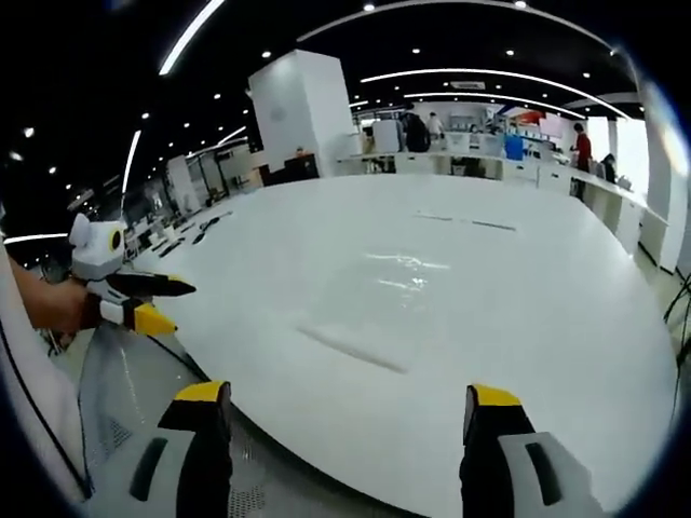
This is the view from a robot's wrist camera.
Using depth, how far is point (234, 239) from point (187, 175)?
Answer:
About 577.8 cm.
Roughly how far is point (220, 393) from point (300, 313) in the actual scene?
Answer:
About 25.4 cm.
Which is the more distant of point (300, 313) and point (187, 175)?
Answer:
Point (187, 175).
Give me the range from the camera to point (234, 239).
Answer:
About 69.9 cm.
